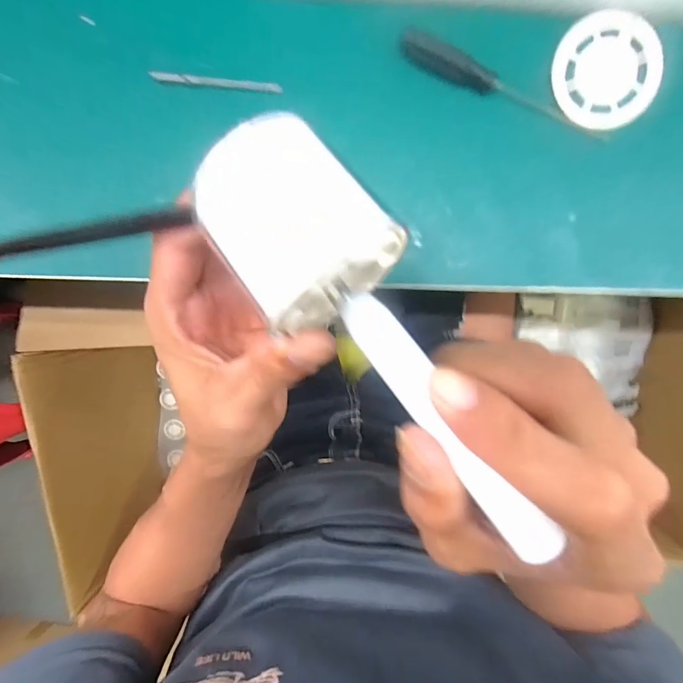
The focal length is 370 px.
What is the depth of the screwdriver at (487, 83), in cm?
21.7
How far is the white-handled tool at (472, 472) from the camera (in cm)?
11.7
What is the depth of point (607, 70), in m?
0.210
